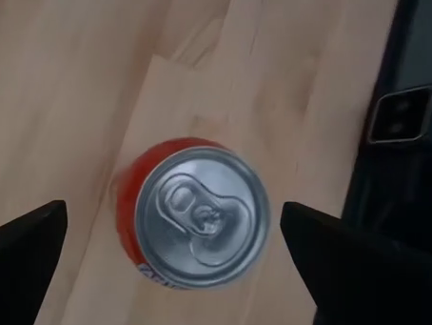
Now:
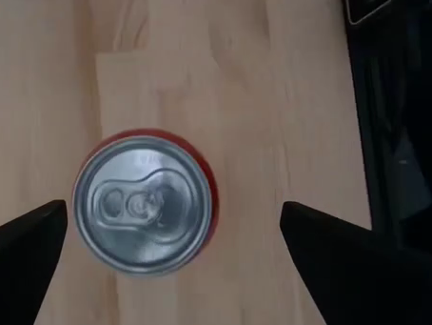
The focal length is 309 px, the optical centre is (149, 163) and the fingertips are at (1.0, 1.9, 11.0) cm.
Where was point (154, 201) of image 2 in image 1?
[217, 220]
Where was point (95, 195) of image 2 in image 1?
[170, 180]
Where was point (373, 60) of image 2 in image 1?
[367, 178]
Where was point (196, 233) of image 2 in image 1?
[230, 270]
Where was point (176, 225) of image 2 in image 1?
[216, 251]
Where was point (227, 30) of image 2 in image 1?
[274, 94]
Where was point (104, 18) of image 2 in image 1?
[175, 28]
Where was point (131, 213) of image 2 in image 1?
[192, 218]
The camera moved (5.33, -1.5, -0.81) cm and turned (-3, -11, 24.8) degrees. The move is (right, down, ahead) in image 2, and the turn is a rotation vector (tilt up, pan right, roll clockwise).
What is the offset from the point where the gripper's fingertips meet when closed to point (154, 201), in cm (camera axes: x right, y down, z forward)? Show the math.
Match in image 1: (217, 220)
Lens distortion: small
Without the rotation = (217, 220) rotated by (3, 11, -24.8) degrees = (296, 158)
Parallax in x = 296 - 154 = 142 px
Pixels from centre = 296 - 149 = 147 px
Depth = (focal length · move right - pixels from centre · move ahead) / parallax = (309 · 5.33 - 147 · (-0.81)) / 142 = (1646.97 - (-119.07)) / 142 = 1766.04 / 142 = 12.4 cm
Right of the camera = (x - centre x) · depth / focal length = (154 - 149) · 12.4 / 309 = 0.2 cm
Down from the camera = (y - centre y) · depth / focal length = (201 - 163) · 12.4 / 309 = 1.5 cm
From the fingertips = (right, down, depth) - fingertips = (0.2, 1.5, 12.4) - (1.0, 1.9, 11.0) = (-0.8, -0.4, 1.4) cm
Between the fingers? no
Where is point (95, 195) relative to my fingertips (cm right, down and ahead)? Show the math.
Match in image 1: (170, 180)
Lens distortion: small
Without the rotation = (170, 180) rotated by (3, 11, -24.8) degrees = (231, 141)
Parallax in x = 231 - 95 = 136 px
Pixels from centre = 231 - 149 = 82 px
Depth = (focal length · move right - pixels from centre · move ahead) / parallax = (309 · 5.33 - 82 · (-0.81)) / 136 = (1646.97 - (-66.42)) / 136 = 1713.39 / 136 = 12.6 cm
Right of the camera = (x - centre x) · depth / focal length = (95 - 149) · 12.6 / 309 = -2.2 cm
Down from the camera = (y - centre y) · depth / focal length = (195 - 163) · 12.6 / 309 = 1.3 cm
From the fingertips = (right, down, depth) - fingertips = (-2.2, 1.3, 12.6) - (1.0, 1.9, 11.0) = (-3.2, -0.6, 1.6) cm
Between the fingers? no
